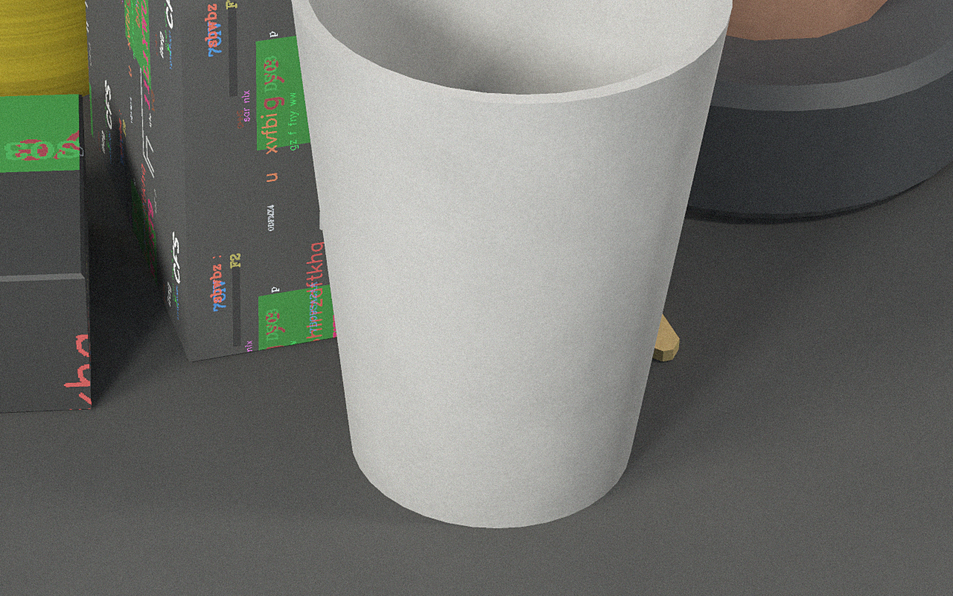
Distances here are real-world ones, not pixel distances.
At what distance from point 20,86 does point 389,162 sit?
19.2cm

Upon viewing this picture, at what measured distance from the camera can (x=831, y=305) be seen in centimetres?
68.1

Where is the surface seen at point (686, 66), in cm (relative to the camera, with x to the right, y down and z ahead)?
(3.7, -4.1, 55.8)

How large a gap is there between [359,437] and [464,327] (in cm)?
5.1

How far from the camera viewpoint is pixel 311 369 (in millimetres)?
656

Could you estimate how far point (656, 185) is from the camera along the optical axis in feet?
1.880

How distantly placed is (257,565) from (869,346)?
146mm

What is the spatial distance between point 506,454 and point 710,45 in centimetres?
9.2

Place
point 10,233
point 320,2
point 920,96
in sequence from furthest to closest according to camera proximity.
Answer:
point 920,96, point 10,233, point 320,2

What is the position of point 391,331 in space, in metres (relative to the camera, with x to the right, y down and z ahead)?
(-0.016, 0.006, 0.591)

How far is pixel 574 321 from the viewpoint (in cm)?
58.3

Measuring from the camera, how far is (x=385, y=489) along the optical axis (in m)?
0.622

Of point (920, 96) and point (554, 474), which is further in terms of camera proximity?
point (920, 96)

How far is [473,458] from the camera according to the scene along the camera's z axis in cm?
60.4

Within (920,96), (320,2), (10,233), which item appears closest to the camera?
(320,2)

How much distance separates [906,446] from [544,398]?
89 millimetres

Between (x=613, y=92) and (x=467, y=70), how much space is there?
0.082 metres

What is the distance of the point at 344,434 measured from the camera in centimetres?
63.9

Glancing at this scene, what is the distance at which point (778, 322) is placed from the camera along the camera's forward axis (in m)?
0.675

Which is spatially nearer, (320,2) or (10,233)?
(320,2)

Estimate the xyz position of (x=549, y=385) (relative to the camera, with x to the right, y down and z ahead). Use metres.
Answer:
(0.014, 0.016, 0.593)

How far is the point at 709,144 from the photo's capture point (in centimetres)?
69.3
